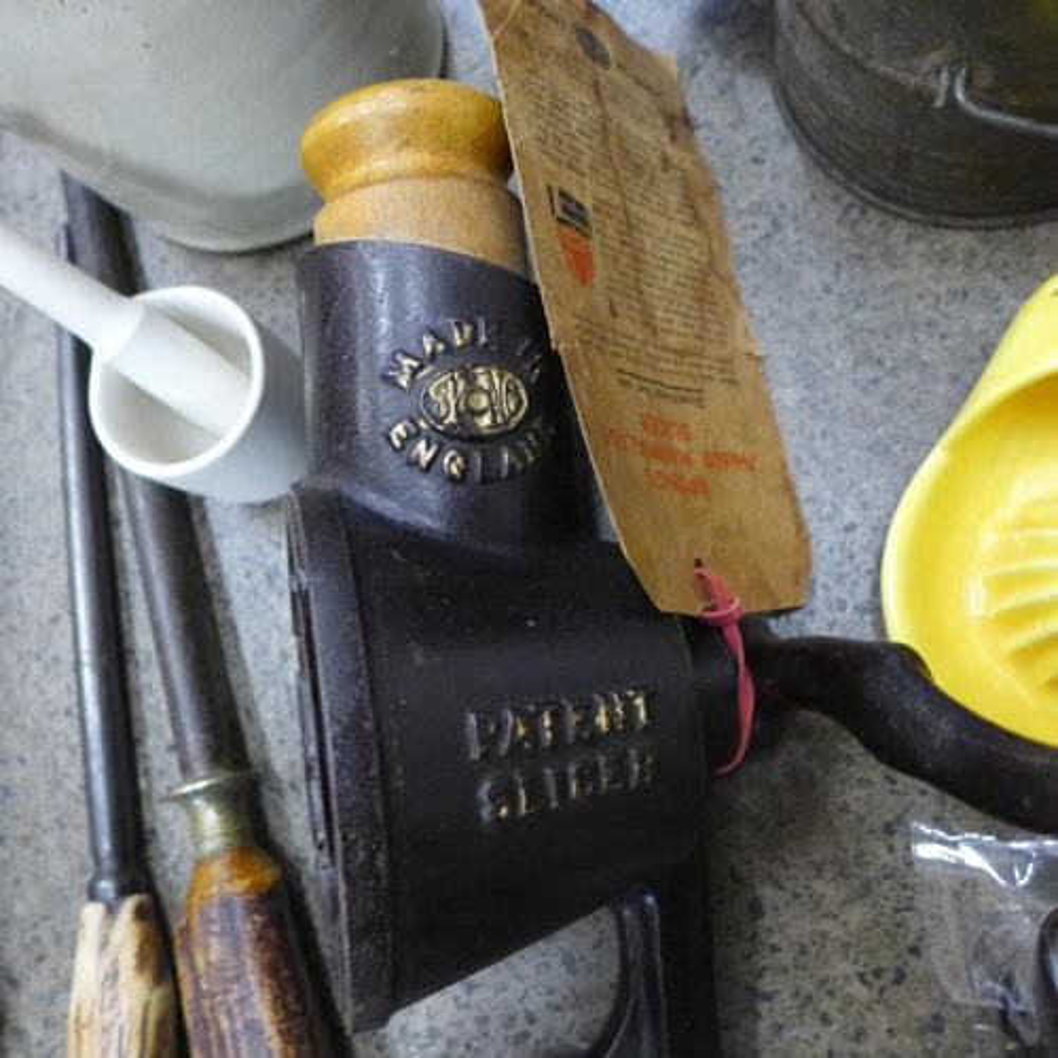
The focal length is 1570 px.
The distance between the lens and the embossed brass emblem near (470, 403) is 438 millimeters.
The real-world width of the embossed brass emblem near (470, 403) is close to 48 millimeters.
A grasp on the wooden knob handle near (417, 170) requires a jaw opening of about 64 millimeters.
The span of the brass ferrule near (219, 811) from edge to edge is 26 millimeters.
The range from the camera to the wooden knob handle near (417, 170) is 442 millimeters.
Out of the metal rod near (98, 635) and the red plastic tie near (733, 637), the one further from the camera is the metal rod.
